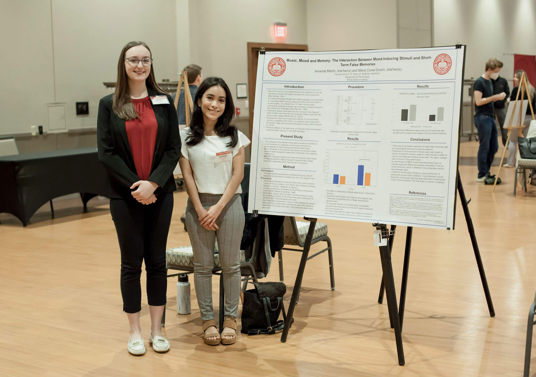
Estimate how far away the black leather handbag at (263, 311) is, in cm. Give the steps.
Edges: (263, 282), (263, 334)
True size: about 28.5 cm
Apparent size = 334 - 282 = 52 px
Focal length: about 570 px
Distance = focal length * true size / apparent size = 570 * 28.5 / 52 = 312.4 cm
